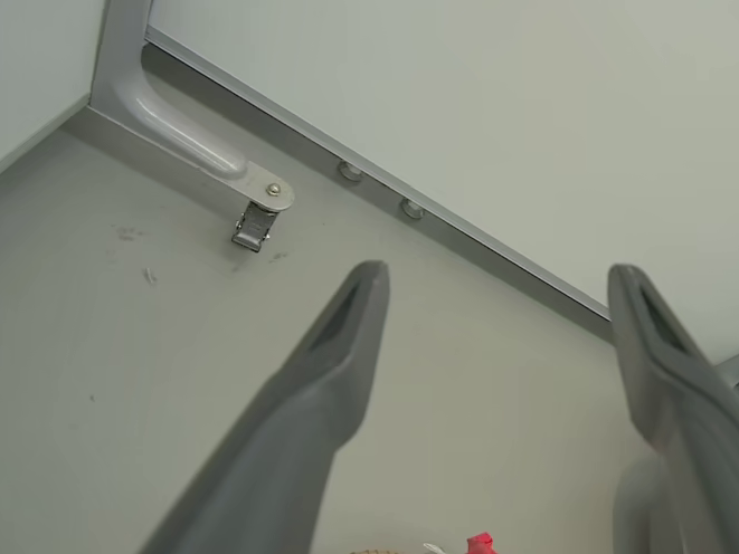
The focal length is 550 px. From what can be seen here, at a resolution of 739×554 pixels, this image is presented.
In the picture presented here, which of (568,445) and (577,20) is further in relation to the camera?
(568,445)

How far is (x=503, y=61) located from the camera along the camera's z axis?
0.55 metres

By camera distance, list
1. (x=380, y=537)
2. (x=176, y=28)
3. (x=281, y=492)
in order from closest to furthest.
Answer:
(x=281, y=492) < (x=380, y=537) < (x=176, y=28)

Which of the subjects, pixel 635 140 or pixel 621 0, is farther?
pixel 635 140

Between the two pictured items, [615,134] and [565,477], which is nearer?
[615,134]

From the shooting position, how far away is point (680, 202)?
60.6 centimetres

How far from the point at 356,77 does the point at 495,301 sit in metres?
0.37

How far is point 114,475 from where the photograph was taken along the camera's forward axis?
1.595 ft

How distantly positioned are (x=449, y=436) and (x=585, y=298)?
301mm

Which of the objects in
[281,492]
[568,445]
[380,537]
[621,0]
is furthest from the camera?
[568,445]

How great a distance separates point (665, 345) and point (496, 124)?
0.57 meters

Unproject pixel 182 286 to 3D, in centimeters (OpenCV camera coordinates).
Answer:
(-18.3, 0.9, 59.6)

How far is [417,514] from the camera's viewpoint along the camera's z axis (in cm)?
57.1

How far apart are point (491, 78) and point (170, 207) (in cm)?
37.4

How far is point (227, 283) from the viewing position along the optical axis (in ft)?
2.03

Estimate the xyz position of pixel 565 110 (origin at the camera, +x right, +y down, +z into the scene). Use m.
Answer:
(0.215, -0.186, 0.565)

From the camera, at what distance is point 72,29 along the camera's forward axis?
457mm

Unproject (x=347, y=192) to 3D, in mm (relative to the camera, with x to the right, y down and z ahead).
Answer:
(-28, -117, 766)

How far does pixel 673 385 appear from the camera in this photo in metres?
0.07

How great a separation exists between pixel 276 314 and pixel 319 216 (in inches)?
6.25

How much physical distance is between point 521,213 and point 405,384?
0.26 metres

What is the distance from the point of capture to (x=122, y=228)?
0.60m

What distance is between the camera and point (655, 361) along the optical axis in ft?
0.25
